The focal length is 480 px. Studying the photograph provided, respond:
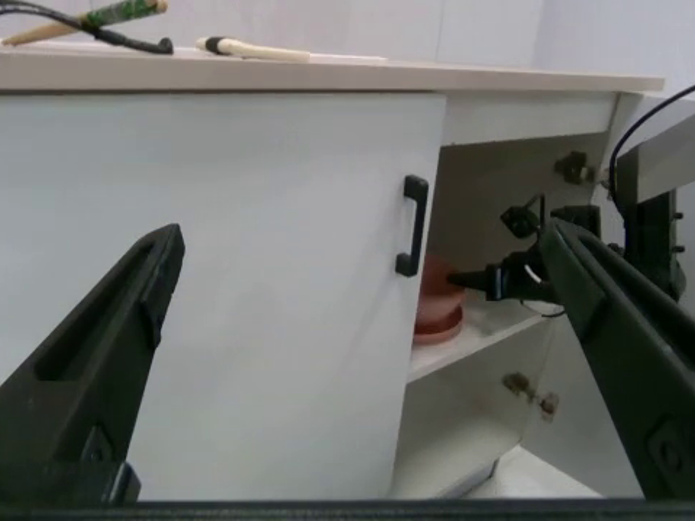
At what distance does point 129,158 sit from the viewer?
0.933ft

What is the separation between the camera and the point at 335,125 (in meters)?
0.372

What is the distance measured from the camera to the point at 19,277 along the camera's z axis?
268 millimetres

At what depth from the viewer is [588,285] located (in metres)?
0.110

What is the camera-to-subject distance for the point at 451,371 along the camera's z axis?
989 millimetres

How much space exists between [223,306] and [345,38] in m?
0.856

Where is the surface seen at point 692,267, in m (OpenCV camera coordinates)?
(0.476, 0.009, 0.663)

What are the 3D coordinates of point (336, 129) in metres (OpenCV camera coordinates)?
(-0.009, -0.103, 0.375)

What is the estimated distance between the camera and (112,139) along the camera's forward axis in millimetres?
275

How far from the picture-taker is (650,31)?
0.943m

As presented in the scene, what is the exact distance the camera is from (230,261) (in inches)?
13.98

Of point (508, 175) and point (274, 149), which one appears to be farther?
point (508, 175)

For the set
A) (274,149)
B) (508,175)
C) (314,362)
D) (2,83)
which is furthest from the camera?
(508,175)

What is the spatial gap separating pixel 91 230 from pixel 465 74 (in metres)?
0.336

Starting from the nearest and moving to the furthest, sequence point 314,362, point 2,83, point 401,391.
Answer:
point 2,83 → point 314,362 → point 401,391

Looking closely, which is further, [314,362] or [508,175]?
[508,175]

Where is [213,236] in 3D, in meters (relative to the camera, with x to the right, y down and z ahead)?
(-0.097, -0.017, 0.339)

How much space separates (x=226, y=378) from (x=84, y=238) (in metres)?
0.164

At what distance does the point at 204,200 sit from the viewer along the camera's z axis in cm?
32.5

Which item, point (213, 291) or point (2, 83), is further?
point (213, 291)

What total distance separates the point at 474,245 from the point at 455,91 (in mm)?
503

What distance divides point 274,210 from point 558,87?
1.181 feet

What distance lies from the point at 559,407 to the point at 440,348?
13.22 inches
